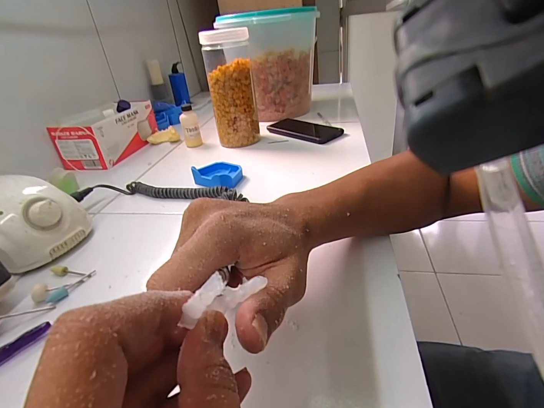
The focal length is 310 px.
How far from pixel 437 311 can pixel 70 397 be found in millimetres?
1495

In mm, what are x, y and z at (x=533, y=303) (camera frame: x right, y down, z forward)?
(1081, 411, 1275)

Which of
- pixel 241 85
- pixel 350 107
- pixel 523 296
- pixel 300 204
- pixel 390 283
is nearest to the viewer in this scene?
pixel 300 204

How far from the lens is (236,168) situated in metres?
0.506

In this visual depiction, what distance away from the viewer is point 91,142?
571 millimetres

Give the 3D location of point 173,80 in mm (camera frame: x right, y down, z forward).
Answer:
(-311, -388, 972)

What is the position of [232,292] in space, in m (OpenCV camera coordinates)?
(-0.021, 0.046, 0.159)

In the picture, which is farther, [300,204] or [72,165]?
[72,165]

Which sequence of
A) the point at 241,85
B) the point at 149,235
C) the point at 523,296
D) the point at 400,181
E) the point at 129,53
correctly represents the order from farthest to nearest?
the point at 523,296 → the point at 129,53 → the point at 241,85 → the point at 149,235 → the point at 400,181

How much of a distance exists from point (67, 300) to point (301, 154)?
42.4cm

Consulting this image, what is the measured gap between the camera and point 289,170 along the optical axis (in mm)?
591

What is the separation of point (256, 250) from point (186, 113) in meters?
0.514

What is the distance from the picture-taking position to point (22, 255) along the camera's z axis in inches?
13.12

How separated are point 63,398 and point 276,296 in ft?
0.334

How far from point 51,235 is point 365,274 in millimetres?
348

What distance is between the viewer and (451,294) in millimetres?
1324

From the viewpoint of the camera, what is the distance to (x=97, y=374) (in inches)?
3.28

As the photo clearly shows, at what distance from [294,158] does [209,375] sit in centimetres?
49.6

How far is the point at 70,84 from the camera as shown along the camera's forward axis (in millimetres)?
693

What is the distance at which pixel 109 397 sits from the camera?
8.4cm

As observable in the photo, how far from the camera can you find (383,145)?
162.0 cm

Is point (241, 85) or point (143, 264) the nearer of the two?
point (143, 264)

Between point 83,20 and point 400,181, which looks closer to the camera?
point 400,181
